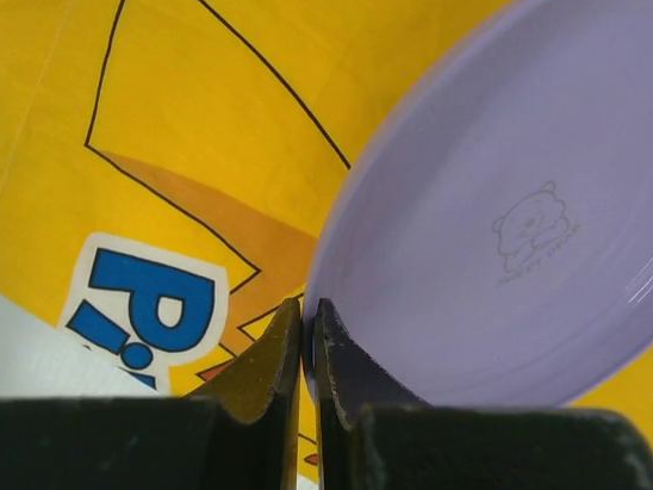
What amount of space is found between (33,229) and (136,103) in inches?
3.51

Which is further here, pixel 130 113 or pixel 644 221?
pixel 130 113

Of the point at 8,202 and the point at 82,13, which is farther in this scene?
the point at 8,202

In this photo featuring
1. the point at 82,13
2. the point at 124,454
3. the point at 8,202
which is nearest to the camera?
the point at 124,454

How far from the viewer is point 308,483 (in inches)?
11.00

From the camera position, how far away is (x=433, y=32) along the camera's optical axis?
0.19 metres

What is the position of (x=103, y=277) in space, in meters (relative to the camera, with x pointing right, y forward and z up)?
(-0.117, 0.243, -0.017)

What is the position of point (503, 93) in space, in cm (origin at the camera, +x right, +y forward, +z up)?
(5.2, 13.8, 4.5)

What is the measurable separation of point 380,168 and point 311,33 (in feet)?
0.31

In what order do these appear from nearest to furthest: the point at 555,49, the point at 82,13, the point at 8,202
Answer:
the point at 555,49 < the point at 82,13 < the point at 8,202

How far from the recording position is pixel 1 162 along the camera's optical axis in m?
0.23

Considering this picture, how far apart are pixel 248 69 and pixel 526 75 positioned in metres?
0.12

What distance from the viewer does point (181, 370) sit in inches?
10.15

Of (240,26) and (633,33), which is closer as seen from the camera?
(633,33)

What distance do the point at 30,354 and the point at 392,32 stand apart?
0.850ft

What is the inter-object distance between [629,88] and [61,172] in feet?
0.79

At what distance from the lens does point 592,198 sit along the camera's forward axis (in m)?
0.18

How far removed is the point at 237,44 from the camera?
0.657 feet

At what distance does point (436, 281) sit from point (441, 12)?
0.11 m

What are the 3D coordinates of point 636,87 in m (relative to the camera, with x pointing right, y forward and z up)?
(0.101, 0.151, 0.051)

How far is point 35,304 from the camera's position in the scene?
25.2cm

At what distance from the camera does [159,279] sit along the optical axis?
24.1 centimetres

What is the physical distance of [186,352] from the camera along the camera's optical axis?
25.4 centimetres
